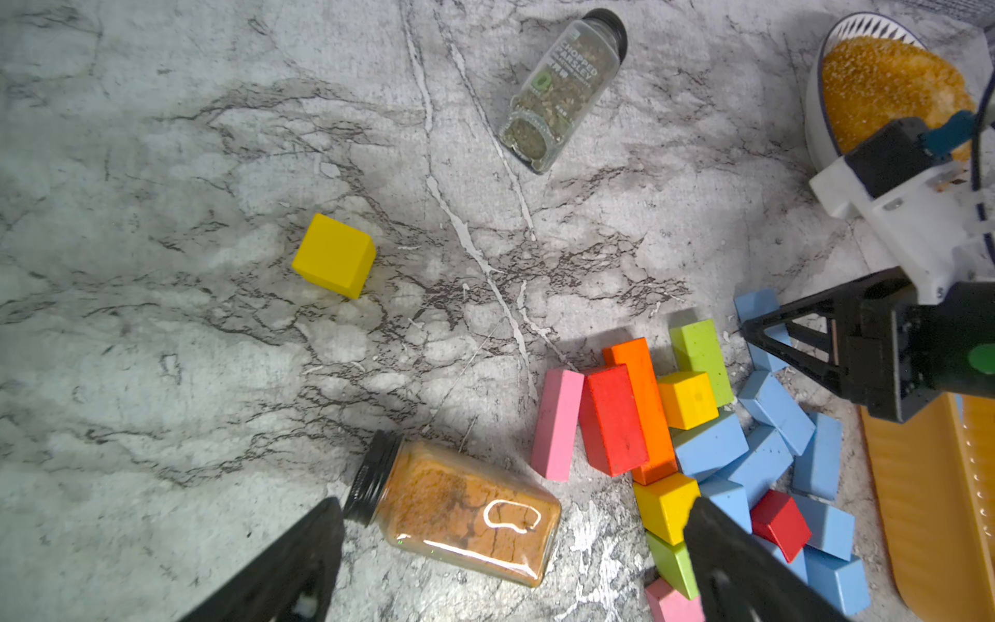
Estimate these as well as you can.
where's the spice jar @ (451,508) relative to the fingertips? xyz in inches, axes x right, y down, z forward (-1.1, 1.4, 2.8)
